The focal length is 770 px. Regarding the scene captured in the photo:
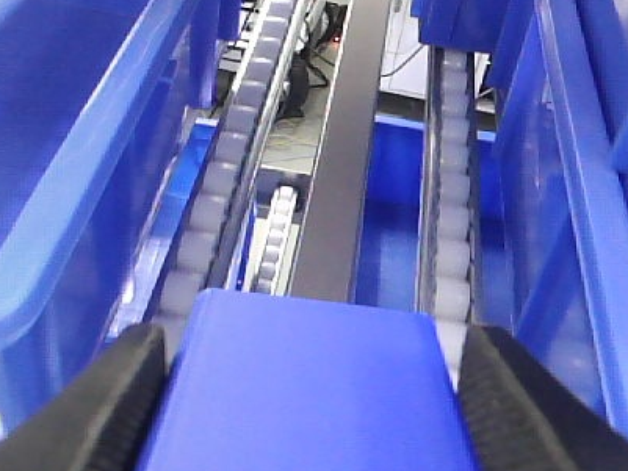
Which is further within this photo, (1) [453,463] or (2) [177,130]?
(2) [177,130]

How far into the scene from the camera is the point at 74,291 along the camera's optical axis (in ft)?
1.098

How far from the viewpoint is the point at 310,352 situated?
0.358 ft

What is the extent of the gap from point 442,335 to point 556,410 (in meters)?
0.394

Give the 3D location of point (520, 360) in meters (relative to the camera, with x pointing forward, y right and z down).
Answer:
(0.101, 0.027, 0.016)

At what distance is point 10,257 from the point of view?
270 mm

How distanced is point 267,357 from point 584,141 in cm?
28.9

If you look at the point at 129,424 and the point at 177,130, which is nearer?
the point at 129,424

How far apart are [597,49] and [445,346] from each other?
0.189 meters

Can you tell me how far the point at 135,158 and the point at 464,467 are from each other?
13.15 inches

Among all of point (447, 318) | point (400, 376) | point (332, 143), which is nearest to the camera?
point (400, 376)

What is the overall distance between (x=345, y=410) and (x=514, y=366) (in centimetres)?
2.2

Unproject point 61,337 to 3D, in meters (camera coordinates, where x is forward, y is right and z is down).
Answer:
(0.330, -0.105, 0.043)

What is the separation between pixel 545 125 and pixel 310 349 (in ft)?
1.290

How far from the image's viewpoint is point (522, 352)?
10.4 centimetres

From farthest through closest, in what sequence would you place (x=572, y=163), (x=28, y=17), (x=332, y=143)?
(x=28, y=17) → (x=332, y=143) → (x=572, y=163)

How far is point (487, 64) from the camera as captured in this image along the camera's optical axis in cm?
67.7

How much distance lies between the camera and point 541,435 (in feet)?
0.269

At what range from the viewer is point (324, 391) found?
99 mm

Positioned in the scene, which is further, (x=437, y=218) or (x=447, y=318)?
(x=437, y=218)

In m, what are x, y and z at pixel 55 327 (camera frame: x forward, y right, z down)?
(0.315, -0.103, 0.037)

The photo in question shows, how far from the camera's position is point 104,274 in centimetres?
38.1

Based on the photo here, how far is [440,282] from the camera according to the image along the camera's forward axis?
51.5 cm
